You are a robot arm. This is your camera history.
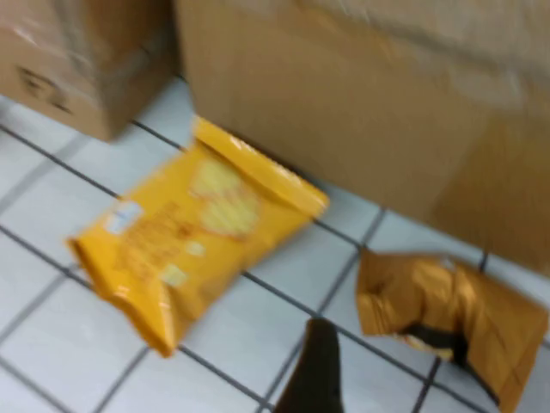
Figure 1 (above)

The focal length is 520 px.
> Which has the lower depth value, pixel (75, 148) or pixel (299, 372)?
That would be pixel (299, 372).
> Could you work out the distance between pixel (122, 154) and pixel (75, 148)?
About 2.2 centimeters.
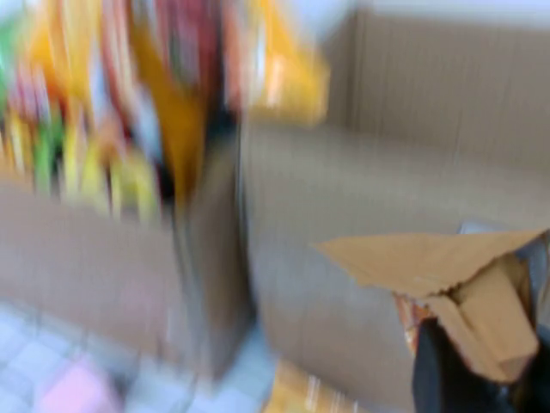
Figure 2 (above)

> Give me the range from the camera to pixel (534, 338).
About 9.8 centimeters from the camera.
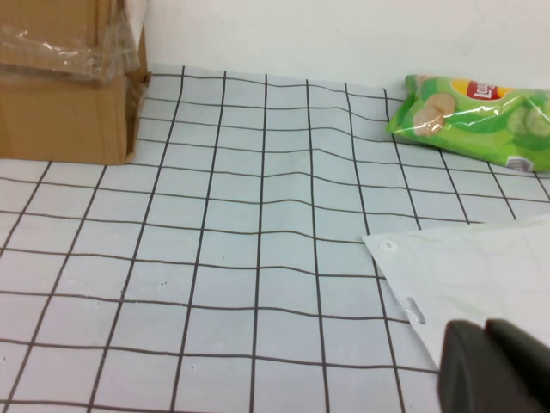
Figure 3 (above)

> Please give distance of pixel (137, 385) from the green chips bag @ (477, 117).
Around 39.1 centimeters, point to point.
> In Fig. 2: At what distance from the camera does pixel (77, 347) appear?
It's 39.8 centimeters away.
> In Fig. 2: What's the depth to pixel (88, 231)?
28.7 centimeters, roughly.
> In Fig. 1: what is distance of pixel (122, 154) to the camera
Depth: 25.1 centimeters.
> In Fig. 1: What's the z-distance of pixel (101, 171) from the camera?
Somewhere near 24.7 centimeters.
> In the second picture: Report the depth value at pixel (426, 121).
The camera is 38.7 centimeters from pixel (426, 121).
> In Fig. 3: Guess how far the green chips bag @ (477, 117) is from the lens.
The green chips bag @ (477, 117) sits about 50.4 centimeters away.
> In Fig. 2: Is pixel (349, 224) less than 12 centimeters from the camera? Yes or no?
no
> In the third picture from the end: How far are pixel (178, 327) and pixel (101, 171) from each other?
Approximately 9.0 centimeters.
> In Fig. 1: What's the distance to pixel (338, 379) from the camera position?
That's 9.1 centimeters.
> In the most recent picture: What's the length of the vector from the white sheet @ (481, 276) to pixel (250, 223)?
Looks like 18.4 centimeters.
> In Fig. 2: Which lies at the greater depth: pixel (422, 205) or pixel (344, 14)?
That would be pixel (344, 14).
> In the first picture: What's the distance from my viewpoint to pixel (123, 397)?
That's 19.9 centimeters.
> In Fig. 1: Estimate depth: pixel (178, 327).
Depth: 20.1 centimeters.
